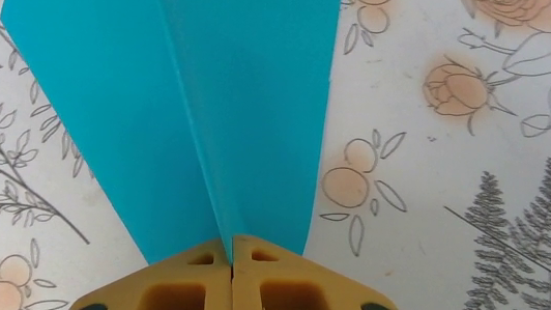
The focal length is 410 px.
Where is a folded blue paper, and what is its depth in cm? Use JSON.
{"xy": [198, 38], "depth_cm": 11.6}
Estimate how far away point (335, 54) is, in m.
0.12
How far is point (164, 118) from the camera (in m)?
0.11
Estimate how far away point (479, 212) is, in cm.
11.3
